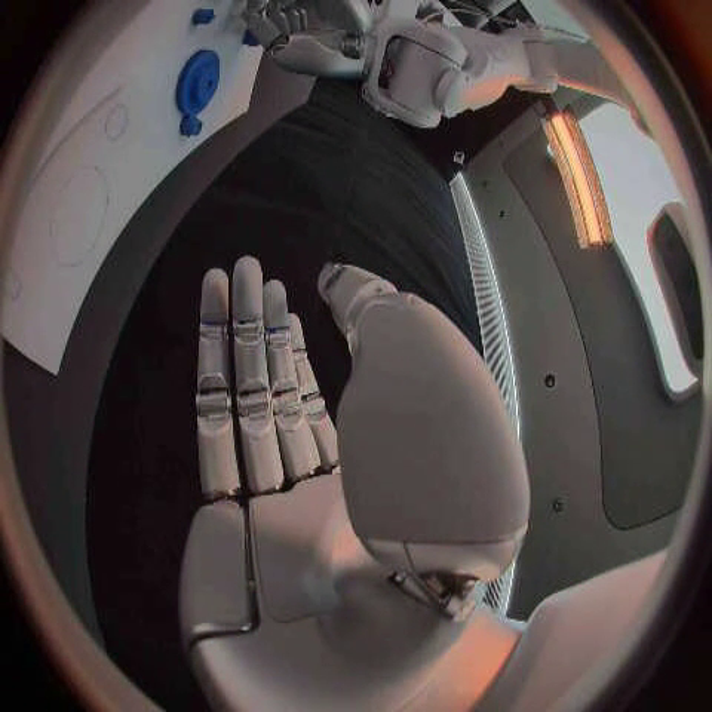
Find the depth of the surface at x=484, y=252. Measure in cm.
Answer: 138.6 centimetres
